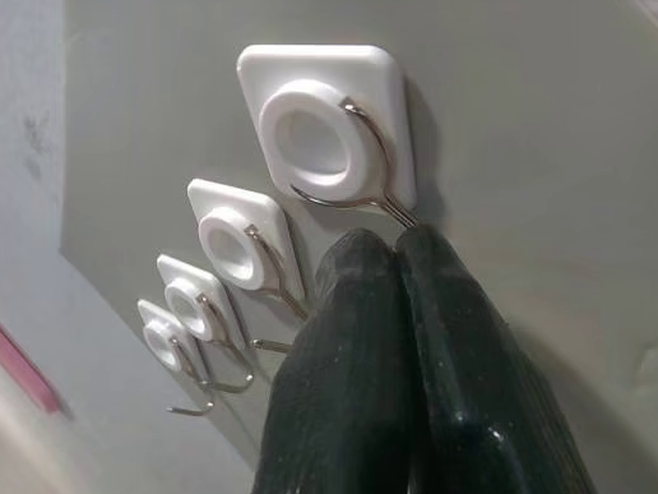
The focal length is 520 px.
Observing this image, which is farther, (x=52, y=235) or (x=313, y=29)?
(x=52, y=235)

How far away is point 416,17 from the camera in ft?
0.302

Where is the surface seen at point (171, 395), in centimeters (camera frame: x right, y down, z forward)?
(-9.3, 8.7, 31.5)

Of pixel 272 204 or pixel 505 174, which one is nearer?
pixel 505 174

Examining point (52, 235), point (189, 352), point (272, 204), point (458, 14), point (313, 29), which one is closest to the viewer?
point (458, 14)

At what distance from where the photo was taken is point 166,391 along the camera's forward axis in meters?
0.316

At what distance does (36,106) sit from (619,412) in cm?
24.6

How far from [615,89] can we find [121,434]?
0.510 meters

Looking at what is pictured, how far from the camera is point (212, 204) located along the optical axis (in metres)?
0.163

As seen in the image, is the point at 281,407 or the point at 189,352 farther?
the point at 189,352

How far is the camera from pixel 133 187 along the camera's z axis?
207mm

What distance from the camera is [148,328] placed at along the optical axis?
0.830 ft

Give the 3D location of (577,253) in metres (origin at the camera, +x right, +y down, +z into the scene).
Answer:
(0.047, 0.001, 0.096)

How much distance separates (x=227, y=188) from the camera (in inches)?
6.16

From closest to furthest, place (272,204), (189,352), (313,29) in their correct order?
(313,29)
(272,204)
(189,352)

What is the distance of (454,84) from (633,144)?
0.033 meters

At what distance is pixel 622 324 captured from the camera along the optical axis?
3.84 inches

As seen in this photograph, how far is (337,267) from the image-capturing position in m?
0.089

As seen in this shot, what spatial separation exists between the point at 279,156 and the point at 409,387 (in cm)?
7.2

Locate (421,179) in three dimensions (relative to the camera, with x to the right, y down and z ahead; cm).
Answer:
(2.0, -1.5, 11.1)

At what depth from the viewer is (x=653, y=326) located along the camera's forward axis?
0.307ft

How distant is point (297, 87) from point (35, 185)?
0.755 ft

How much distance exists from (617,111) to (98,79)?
170 millimetres
